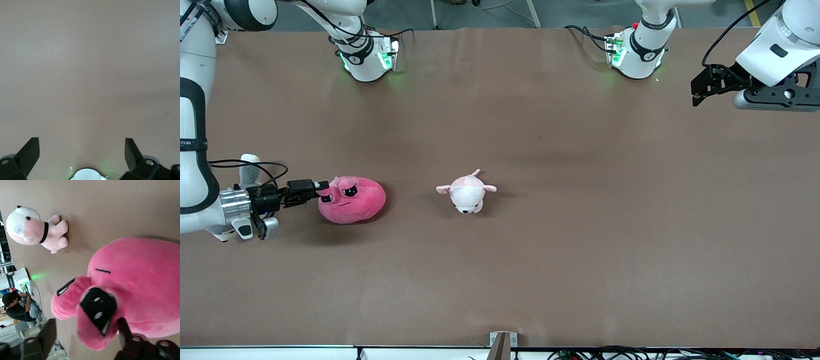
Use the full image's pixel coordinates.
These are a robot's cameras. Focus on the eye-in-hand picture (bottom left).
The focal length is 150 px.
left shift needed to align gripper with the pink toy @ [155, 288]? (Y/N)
N

